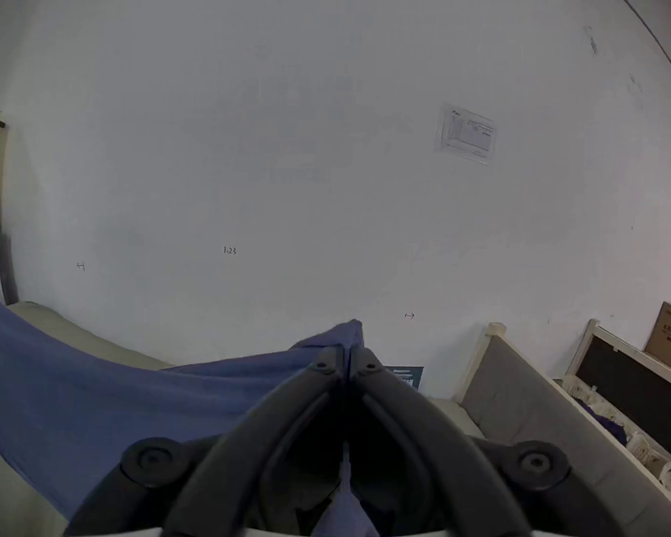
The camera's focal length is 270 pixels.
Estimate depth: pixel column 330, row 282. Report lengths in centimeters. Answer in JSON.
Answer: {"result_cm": 85.4}
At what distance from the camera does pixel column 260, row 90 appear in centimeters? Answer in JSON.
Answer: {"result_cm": 65.7}
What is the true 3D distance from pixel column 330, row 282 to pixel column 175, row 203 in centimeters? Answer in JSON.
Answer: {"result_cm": 54.3}
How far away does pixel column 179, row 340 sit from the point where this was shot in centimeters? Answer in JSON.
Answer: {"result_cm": 86.6}
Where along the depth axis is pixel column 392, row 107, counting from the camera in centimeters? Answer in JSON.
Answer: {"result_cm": 70.5}
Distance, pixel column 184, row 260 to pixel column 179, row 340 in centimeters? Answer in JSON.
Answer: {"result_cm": 30.2}
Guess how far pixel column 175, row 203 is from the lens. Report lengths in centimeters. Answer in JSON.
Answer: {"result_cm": 73.3}
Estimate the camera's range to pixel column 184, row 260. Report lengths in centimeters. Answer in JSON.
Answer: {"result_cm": 78.9}
